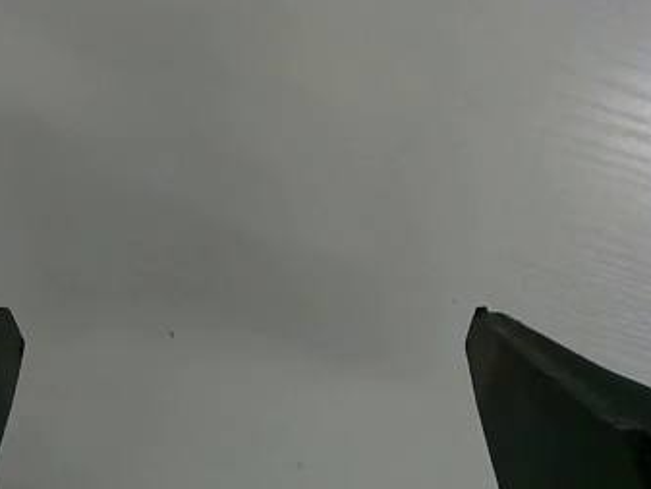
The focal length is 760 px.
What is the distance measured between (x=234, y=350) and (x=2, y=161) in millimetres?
117

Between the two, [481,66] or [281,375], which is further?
[281,375]

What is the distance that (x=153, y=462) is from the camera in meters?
0.300

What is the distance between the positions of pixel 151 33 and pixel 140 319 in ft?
0.353

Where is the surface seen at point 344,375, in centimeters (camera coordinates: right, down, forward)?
(0.7, 4.8, 27.9)

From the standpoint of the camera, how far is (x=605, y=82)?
0.803 feet

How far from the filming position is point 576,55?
0.244 meters

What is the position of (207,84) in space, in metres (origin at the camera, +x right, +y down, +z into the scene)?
(-0.042, -0.057, 0.267)

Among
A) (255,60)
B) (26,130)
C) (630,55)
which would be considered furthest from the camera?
(26,130)

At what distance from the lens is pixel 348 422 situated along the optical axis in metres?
0.282

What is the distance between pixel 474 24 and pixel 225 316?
0.443 feet

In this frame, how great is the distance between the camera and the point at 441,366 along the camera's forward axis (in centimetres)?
27.2

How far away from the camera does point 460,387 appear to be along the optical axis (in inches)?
10.72

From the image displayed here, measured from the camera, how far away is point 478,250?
0.859 feet

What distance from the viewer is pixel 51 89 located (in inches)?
10.94

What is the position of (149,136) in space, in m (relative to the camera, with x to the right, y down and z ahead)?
(-0.065, -0.040, 0.275)

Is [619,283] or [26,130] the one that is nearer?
[619,283]

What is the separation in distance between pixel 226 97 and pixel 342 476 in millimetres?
147

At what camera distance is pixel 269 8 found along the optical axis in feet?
0.846

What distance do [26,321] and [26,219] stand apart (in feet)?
0.139

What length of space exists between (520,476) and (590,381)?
0.99 inches

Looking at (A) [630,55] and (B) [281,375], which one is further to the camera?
(B) [281,375]

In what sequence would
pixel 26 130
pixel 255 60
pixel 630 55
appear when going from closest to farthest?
pixel 630 55, pixel 255 60, pixel 26 130
